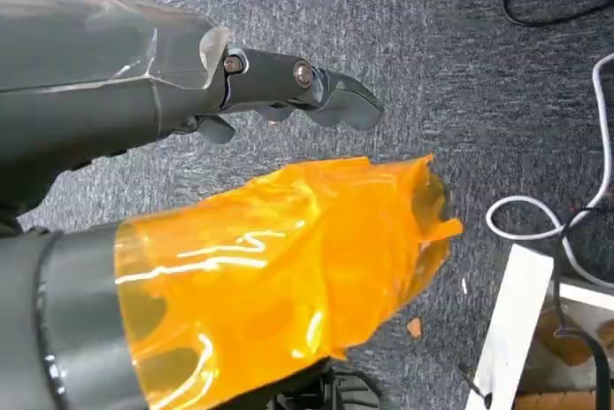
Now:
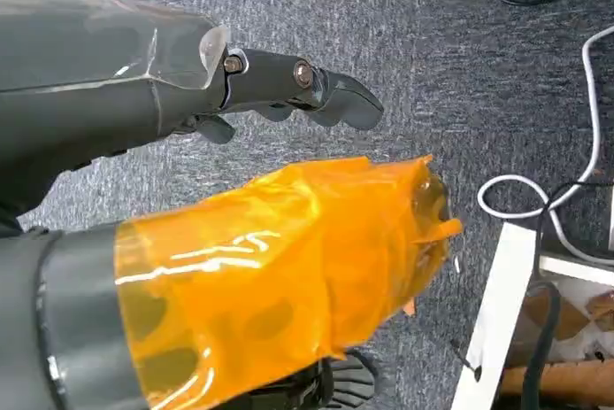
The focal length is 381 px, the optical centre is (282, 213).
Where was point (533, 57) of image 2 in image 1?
[542, 77]
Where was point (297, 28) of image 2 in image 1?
[303, 44]
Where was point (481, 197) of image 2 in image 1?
[490, 218]
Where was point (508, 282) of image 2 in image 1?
[519, 307]
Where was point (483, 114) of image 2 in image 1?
[491, 134]
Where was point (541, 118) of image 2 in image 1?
[550, 139]
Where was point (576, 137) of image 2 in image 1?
[586, 159]
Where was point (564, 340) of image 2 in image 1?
[575, 366]
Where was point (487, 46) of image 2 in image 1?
[495, 66]
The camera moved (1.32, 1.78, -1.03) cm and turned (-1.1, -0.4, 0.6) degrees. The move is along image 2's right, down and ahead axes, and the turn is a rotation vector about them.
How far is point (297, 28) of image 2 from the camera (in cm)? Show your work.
Match in image 1: (303, 44)
Lens distortion: small
Without the rotation = (303, 44) rotated by (1.1, 0.4, -0.6) degrees = (304, 35)
Shift in x = 304 - 297 = 7 px, too small to triangulate
Estimated depth ≈ 71.7 cm
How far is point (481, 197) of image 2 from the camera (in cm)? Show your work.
Match in image 1: (490, 218)
Lens distortion: small
Without the rotation = (490, 218) rotated by (1.1, 0.4, -0.6) degrees = (493, 208)
Shift in x = 493 - 481 = 12 px
Pixels from centre = 493 - 282 = 211 px
Depth = (focal length × move right - pixels from centre × move ahead) / shift = (381 × 1.32 - 211 × (-1.03)) / 12 = (502.92 - (-217.33)) / 12 = 720.25 / 12 = 60.0 cm
